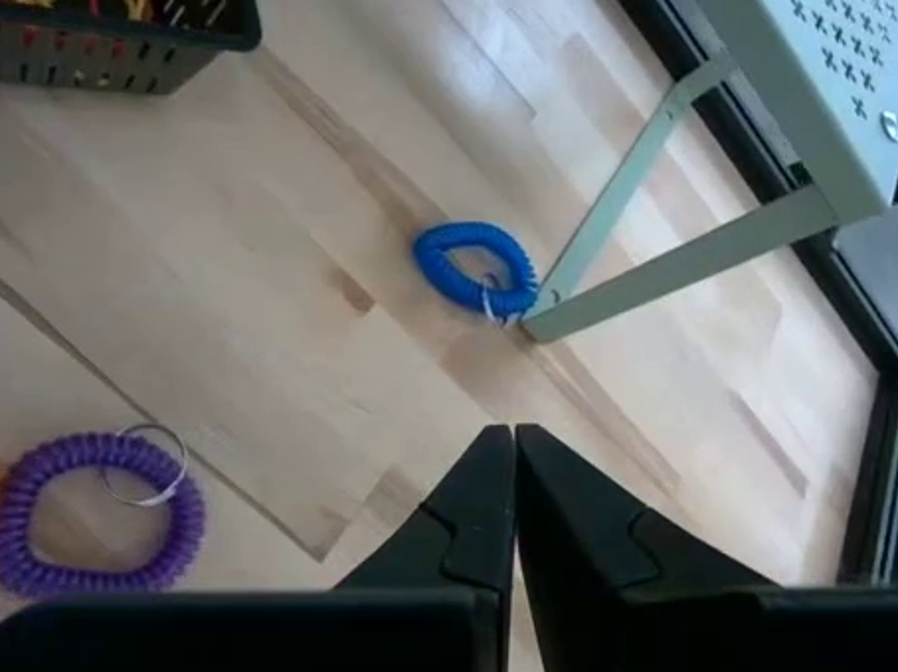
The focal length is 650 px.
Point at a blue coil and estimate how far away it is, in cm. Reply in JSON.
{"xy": [501, 303], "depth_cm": 27.8}
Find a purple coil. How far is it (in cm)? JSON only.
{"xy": [36, 580], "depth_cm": 16.7}
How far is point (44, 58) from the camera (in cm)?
18.1
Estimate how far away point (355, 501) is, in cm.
23.2
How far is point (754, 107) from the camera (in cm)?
43.3
